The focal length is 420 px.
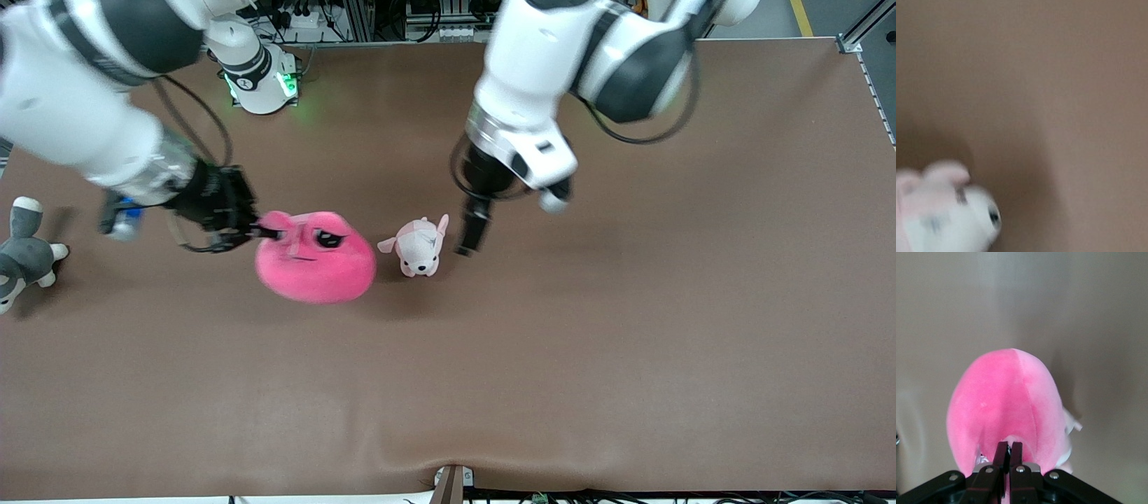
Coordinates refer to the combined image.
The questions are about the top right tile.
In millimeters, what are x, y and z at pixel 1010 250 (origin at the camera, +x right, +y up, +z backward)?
(-15, -180, -604)

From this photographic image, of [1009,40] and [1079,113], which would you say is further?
[1079,113]

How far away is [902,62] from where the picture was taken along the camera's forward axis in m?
0.51

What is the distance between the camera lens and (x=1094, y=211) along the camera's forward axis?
0.60m

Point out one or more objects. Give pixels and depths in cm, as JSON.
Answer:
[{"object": "puppy", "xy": [926, 233], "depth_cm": 41.6}]

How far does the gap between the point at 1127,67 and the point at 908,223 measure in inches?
13.02

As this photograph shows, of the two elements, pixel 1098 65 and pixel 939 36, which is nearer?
pixel 939 36

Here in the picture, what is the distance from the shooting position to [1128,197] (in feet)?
1.98

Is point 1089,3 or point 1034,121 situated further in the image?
point 1034,121

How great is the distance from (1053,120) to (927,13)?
195 mm

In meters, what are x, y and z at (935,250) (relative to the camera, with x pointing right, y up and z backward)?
(-0.083, -0.121, -0.421)

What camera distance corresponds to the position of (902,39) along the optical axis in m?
0.50

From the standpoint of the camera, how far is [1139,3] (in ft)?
1.74

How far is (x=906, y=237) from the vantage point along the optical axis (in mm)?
411

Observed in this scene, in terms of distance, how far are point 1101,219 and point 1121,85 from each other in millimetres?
205

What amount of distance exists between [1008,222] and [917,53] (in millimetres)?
251

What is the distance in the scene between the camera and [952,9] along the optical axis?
0.49 m

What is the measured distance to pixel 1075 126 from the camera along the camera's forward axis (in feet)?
1.85
